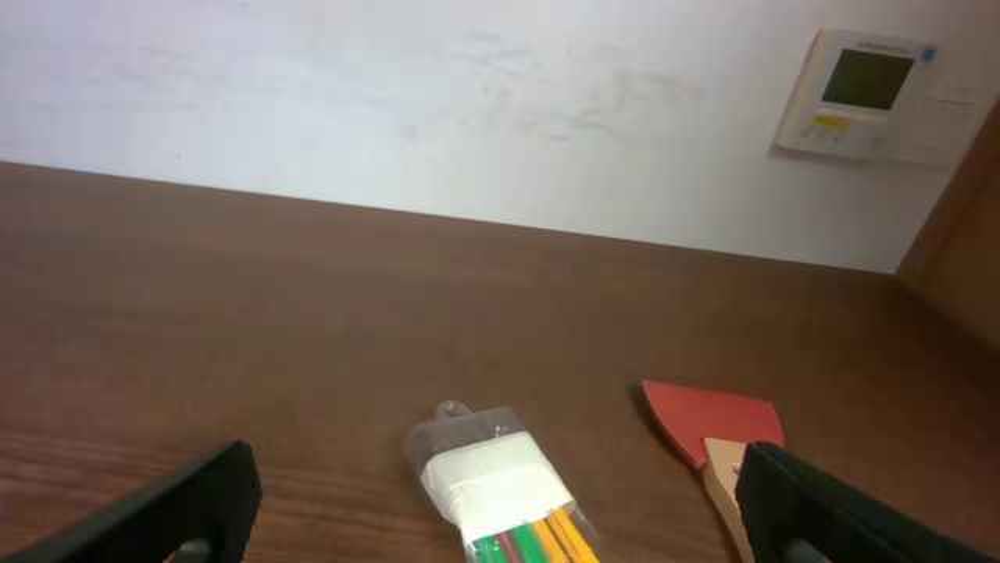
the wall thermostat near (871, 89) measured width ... 144 mm
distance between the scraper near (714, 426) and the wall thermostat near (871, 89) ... 450 mm
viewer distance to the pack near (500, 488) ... 256 mm
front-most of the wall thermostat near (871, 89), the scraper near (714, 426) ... The scraper
